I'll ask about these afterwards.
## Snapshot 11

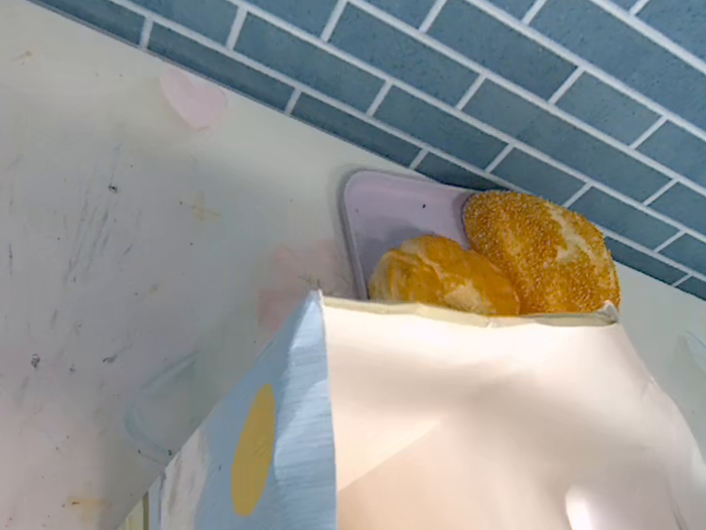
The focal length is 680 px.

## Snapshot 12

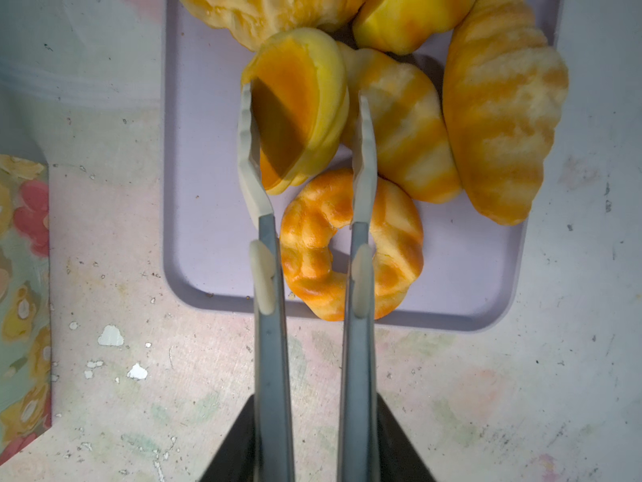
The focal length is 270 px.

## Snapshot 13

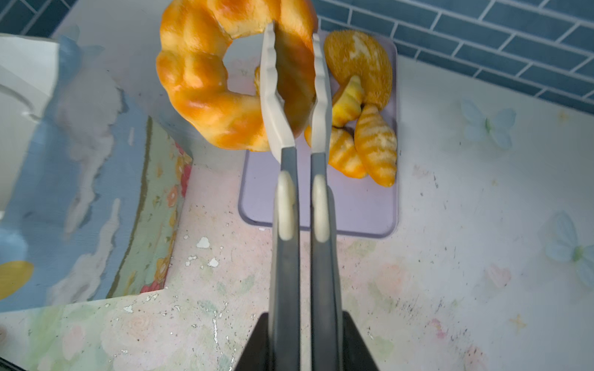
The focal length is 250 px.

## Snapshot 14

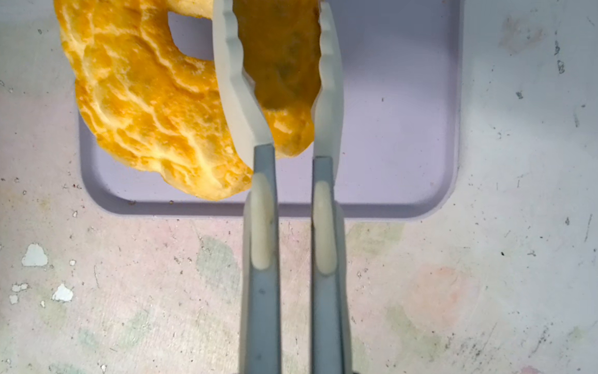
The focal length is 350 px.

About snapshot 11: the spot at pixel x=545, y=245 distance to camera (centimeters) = 56.9
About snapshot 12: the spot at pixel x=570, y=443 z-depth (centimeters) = 23.9
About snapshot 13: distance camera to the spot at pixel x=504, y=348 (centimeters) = 37.7
